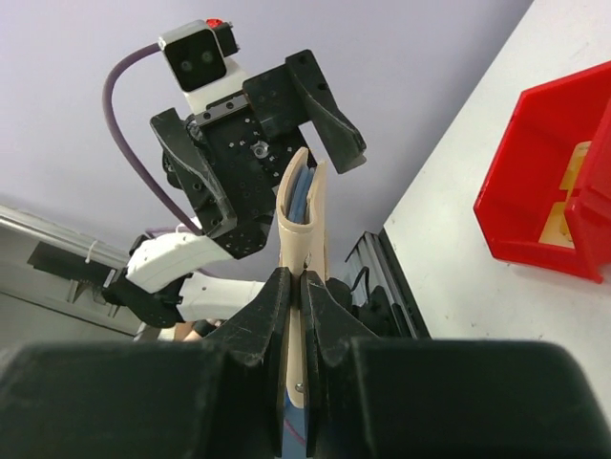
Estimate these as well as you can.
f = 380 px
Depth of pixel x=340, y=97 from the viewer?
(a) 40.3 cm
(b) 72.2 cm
(b)
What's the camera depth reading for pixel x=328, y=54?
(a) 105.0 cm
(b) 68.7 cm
(b)
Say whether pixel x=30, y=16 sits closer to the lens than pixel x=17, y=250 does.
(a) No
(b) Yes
(b)
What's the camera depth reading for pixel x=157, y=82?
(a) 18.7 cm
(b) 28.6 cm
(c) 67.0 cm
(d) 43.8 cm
(c)
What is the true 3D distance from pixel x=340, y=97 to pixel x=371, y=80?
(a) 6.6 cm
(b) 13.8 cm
(a)
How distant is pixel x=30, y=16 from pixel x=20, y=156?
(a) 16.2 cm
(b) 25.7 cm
(b)
